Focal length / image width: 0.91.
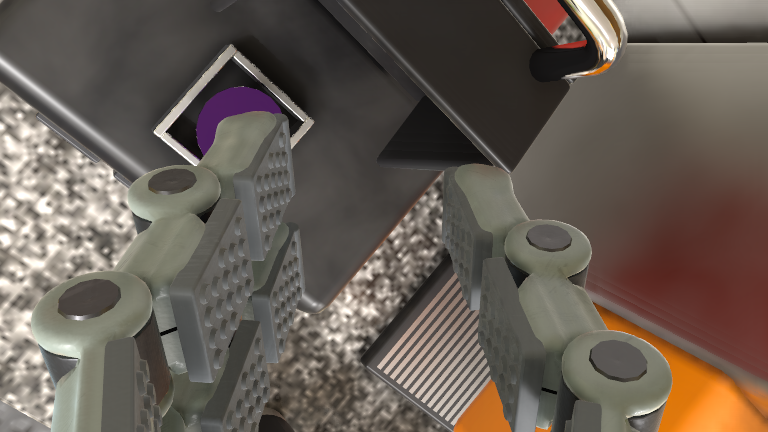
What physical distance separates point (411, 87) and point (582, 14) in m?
0.125

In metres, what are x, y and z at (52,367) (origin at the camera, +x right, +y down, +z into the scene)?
(-0.042, 0.019, 0.090)

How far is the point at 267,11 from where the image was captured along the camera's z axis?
0.312 meters

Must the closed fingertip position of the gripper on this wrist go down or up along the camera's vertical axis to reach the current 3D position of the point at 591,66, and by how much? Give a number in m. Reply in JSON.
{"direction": "up", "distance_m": 0.041}

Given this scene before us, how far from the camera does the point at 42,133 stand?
1.755 feet

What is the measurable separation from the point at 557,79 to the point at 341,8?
0.335ft

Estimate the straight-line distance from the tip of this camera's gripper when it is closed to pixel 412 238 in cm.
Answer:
52.2

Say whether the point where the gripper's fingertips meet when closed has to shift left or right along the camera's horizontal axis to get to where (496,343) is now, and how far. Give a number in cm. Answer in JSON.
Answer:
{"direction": "right", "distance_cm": 2.1}

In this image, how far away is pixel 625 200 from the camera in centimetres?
50.7

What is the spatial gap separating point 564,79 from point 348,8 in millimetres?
65

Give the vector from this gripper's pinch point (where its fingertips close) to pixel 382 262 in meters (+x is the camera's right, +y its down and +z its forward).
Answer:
(0.002, 0.042, 0.515)

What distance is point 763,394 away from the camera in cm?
34.8

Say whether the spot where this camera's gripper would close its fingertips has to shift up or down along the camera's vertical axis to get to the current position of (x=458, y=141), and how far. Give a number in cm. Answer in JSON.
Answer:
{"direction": "up", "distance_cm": 2.7}

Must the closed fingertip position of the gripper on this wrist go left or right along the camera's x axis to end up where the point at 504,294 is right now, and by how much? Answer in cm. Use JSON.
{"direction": "right", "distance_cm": 2.2}

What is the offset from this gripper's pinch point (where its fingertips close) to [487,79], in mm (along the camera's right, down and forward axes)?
(32, -41, 55)

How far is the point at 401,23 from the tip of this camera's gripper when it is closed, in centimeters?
6.7

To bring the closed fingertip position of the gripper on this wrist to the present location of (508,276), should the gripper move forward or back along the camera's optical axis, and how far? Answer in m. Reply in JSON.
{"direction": "back", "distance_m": 0.030}

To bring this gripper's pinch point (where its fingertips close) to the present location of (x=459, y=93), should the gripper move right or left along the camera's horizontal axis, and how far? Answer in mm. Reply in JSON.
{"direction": "right", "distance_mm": 24}

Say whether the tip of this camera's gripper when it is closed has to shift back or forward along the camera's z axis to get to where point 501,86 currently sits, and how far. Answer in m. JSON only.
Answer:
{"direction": "forward", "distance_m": 0.058}

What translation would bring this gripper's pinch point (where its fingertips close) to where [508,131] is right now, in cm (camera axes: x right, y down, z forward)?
(3.9, -2.7, 6.0)
